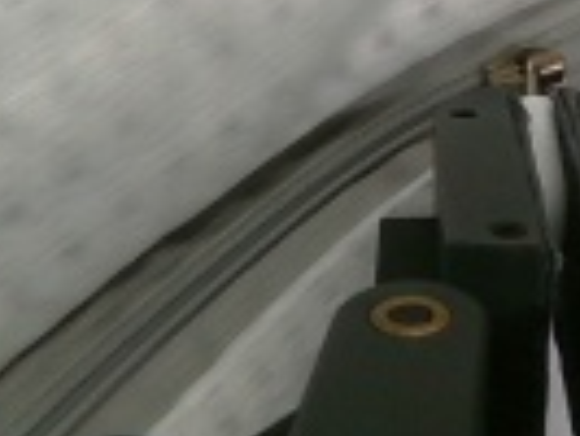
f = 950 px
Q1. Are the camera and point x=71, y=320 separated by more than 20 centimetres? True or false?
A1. False

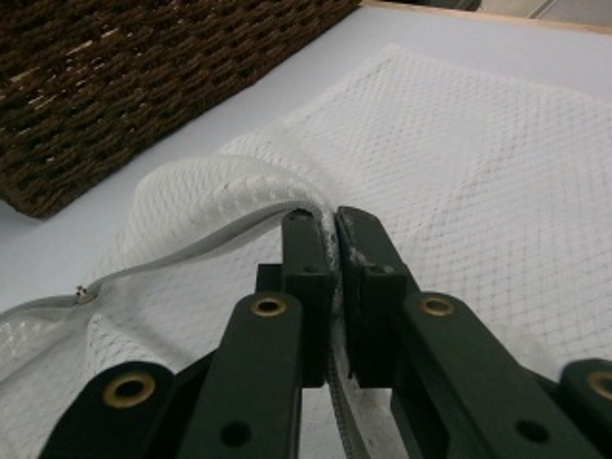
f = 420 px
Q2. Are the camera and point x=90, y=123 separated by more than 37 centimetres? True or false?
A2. False

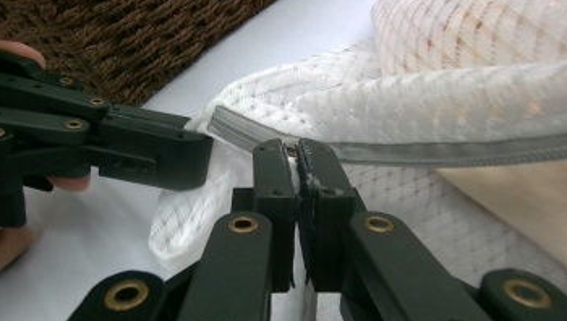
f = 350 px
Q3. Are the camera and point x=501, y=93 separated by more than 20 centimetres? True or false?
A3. False

